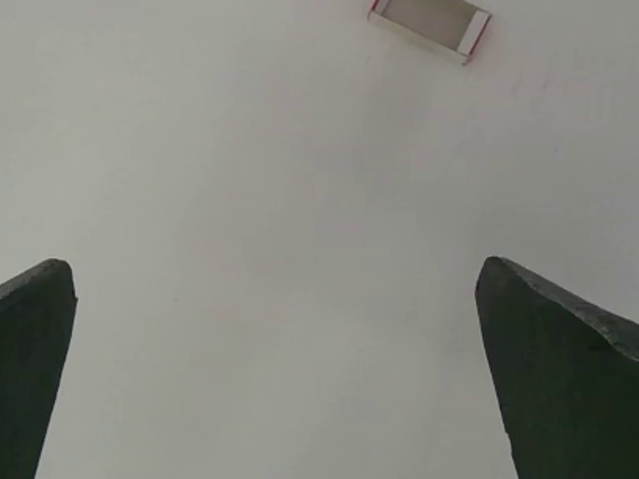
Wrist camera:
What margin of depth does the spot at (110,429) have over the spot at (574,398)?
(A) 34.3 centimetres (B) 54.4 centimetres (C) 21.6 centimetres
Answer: (C) 21.6 centimetres
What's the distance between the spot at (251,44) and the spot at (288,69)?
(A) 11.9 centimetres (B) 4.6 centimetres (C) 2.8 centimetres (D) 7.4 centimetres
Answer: (C) 2.8 centimetres
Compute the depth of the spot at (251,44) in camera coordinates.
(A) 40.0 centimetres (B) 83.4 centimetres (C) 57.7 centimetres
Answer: (A) 40.0 centimetres
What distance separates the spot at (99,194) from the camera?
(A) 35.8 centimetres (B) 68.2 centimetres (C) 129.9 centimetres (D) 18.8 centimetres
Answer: (A) 35.8 centimetres
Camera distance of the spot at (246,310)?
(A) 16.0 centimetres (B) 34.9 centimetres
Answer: (B) 34.9 centimetres
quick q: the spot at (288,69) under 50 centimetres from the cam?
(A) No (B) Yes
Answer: (B) Yes
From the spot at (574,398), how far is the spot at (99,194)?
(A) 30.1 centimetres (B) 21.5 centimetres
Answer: (A) 30.1 centimetres
